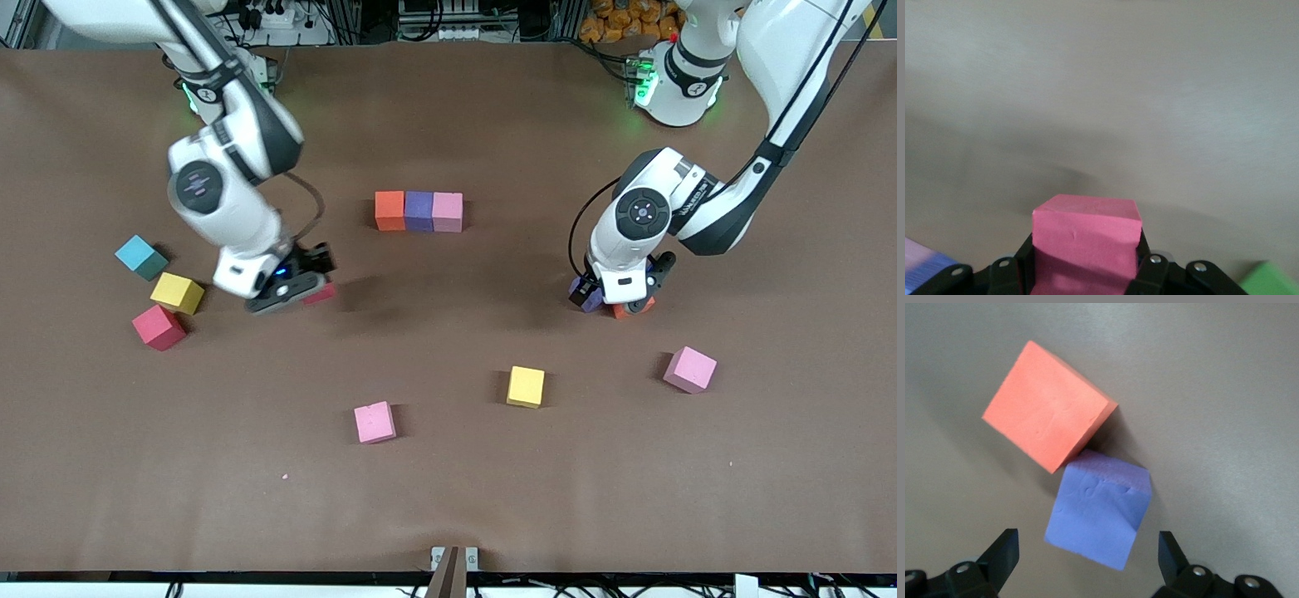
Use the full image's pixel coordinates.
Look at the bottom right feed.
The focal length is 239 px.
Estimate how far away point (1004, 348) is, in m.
0.204
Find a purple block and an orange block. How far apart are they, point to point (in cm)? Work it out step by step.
Purple block: pixel (1100, 515), depth ≈ 15.7 cm
Orange block: pixel (1046, 429), depth ≈ 15.1 cm
Gap across the image ≈ 6.5 cm
Depth gap = 15.7 - 15.1 = 0.6 cm
Distance = √(gap across the image² + depth gap²) = √(6.5² + 0.6²) = 6.5 cm
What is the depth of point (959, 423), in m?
0.223
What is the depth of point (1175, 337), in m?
0.183
